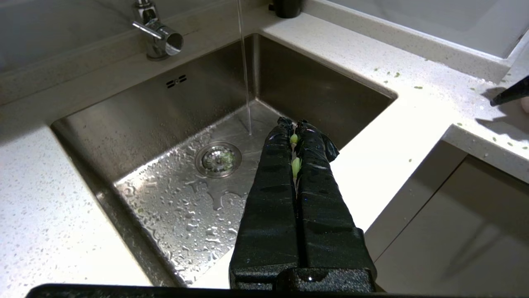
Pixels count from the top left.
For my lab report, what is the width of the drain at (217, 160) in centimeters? Something like 11.3 cm.
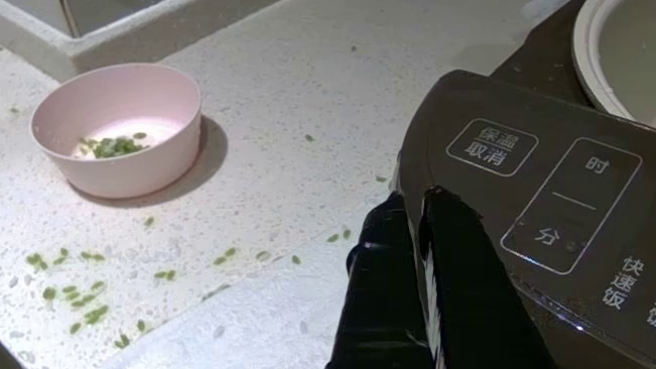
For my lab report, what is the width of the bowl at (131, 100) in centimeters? Something like 11.8 cm.
